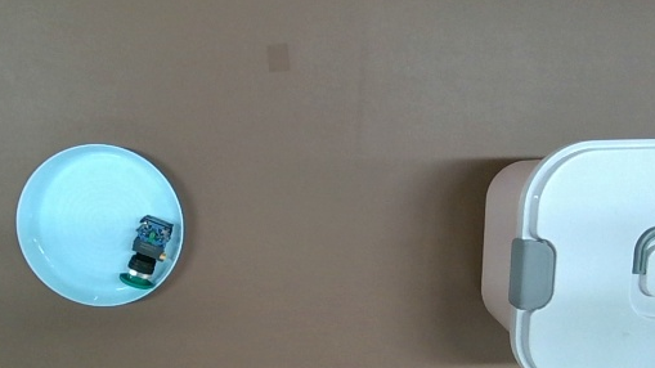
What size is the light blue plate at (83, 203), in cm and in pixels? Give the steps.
Real size ≈ 18.4 cm
Edge pixels: (17, 225), (183, 225)
Size in pixels = 183 − 17 = 166 px
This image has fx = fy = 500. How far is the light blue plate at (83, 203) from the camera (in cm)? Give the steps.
Depth = focal length × real size ÷ size in pixels = 500 × 18.4 ÷ 166 = 55.4 cm
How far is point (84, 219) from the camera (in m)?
0.571
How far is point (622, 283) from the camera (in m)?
0.448
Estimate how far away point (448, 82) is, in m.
0.565
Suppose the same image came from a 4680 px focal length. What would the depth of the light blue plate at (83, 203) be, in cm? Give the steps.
Depth = focal length × real size ÷ size in pixels = 4680 × 18.4 ÷ 166 = 518.7 cm
